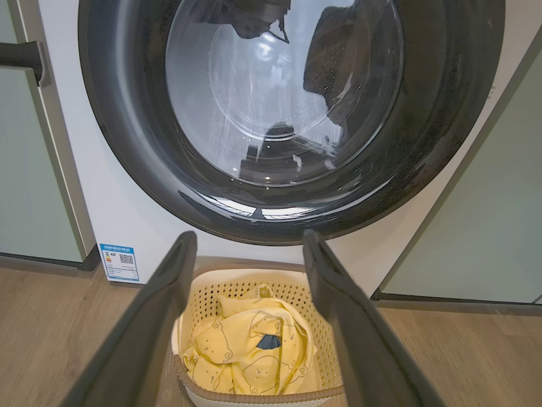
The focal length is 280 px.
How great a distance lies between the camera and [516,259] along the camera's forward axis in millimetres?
602

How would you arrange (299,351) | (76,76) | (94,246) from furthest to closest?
(94,246), (299,351), (76,76)

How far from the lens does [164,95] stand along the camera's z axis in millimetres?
368

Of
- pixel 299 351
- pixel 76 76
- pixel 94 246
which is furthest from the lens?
pixel 94 246

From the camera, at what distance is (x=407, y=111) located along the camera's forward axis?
1.232 feet

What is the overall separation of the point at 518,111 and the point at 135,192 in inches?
23.18

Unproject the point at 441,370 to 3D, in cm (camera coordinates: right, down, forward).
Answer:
(36.6, 36.0, 61.7)

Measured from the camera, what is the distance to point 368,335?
2.54 inches

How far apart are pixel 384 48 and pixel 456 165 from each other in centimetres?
22.1

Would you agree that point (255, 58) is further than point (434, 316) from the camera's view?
No

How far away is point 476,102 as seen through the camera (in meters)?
0.341

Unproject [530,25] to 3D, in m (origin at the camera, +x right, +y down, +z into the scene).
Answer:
(0.308, -0.211, 0.326)

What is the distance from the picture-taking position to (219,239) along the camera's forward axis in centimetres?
53.0

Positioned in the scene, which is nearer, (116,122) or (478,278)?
(116,122)

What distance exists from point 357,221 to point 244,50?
0.306 metres

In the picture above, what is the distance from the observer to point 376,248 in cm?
55.6

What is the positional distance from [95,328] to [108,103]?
47.5cm

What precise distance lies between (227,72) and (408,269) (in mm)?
525

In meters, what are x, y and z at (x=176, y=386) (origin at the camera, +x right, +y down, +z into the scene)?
(-0.171, 0.333, 0.490)

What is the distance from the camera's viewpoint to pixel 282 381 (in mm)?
445

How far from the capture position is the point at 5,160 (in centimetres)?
40.7

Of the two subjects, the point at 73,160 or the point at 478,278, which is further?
the point at 478,278

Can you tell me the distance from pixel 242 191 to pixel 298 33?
0.243m
